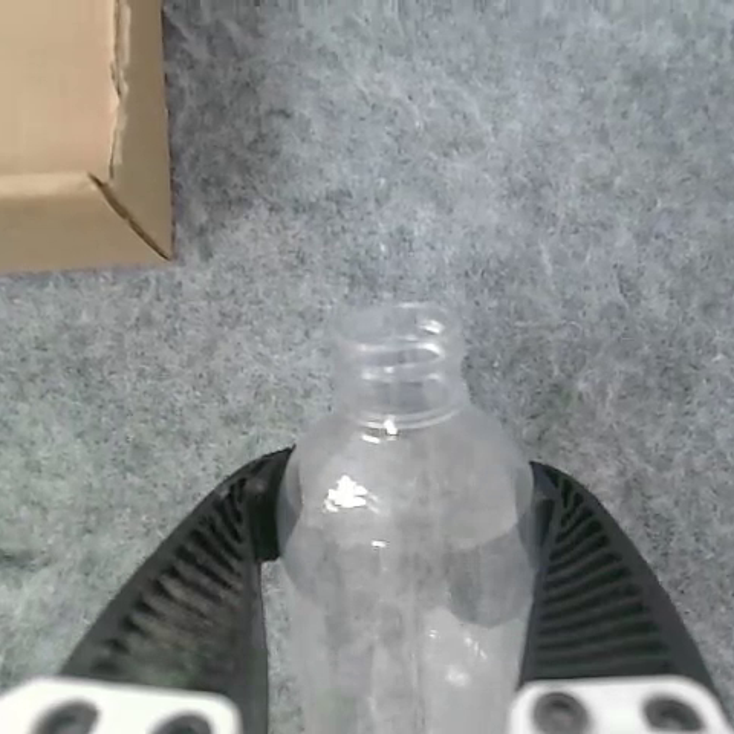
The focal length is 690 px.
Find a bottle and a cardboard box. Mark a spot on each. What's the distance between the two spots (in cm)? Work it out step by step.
Bottle: pixel (409, 542), depth ≈ 12.6 cm
Cardboard box: pixel (49, 156), depth ≈ 18.9 cm
Difference in the image plane ≈ 13.4 cm
Depth difference = 18.9 - 12.6 = 6.3 cm
Total distance = √(difference in the image plane² + depth difference²) = √(13.4² + 6.3²) = 14.8 cm
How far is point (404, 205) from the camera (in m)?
0.200
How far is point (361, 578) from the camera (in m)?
0.127
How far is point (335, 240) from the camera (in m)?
0.196
